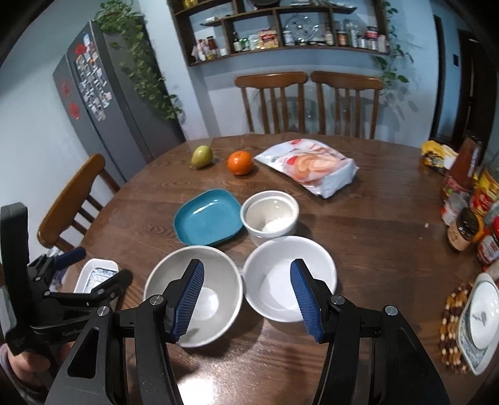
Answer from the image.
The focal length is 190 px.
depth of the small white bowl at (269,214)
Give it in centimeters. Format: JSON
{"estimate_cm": 31.7}
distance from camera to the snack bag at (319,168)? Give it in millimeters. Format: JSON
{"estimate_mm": 334}
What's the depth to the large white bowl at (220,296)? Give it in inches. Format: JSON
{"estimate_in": 10.1}
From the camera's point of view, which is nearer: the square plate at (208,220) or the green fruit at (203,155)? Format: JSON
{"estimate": "square plate"}
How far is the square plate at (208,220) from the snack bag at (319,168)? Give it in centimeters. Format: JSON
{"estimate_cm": 23.6}
